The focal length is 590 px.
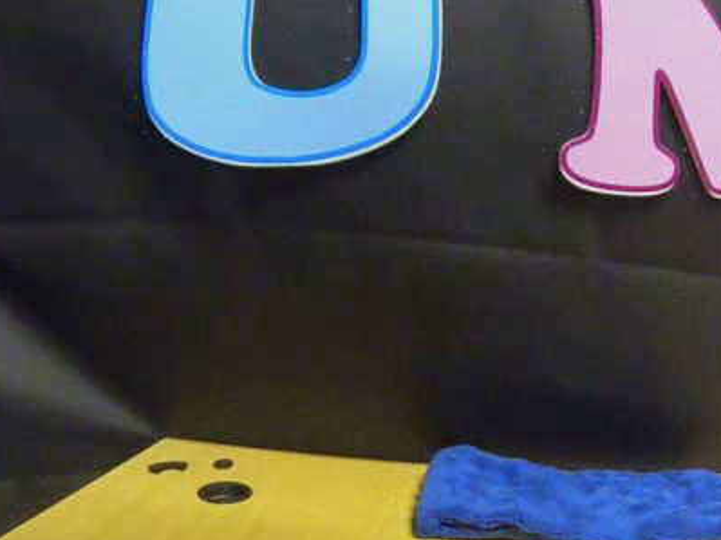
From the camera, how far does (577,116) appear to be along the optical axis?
0.502 metres

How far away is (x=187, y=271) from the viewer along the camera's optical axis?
58.6cm

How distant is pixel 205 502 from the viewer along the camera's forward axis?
500 mm

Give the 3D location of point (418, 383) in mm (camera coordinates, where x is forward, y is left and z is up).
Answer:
(584, -60, -132)

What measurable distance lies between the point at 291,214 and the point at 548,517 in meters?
0.396

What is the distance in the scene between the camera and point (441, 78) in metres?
0.515

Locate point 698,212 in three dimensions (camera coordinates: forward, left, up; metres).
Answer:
(0.495, -0.325, 0.078)

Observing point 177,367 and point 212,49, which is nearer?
point 212,49

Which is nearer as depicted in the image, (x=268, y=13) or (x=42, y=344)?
(x=268, y=13)

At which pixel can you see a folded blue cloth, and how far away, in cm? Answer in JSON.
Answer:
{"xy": [589, 502], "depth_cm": 46.7}

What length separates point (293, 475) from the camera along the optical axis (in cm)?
59.3

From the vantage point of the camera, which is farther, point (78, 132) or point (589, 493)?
point (78, 132)

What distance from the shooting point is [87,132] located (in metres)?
0.557

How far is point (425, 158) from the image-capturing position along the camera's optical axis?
529mm

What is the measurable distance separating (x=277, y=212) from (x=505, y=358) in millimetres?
278

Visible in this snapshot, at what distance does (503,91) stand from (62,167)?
456 millimetres

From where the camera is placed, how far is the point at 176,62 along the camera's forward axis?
1.736 feet

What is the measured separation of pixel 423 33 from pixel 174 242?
13.43 inches
